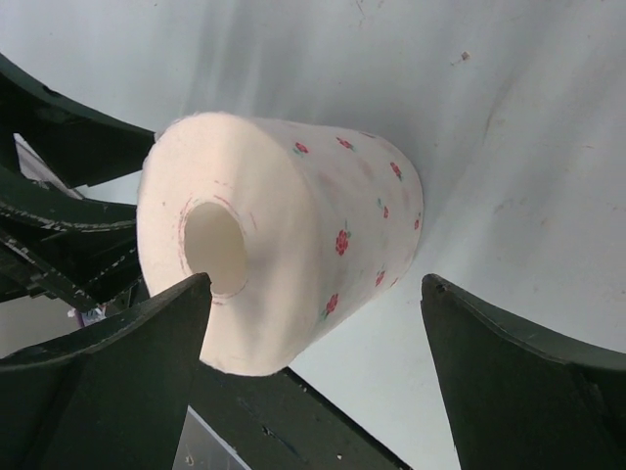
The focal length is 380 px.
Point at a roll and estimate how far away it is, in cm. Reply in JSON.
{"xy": [298, 215], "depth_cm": 13.1}
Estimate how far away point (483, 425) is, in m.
0.09
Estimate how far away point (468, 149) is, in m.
0.20
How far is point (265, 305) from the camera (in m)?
0.14
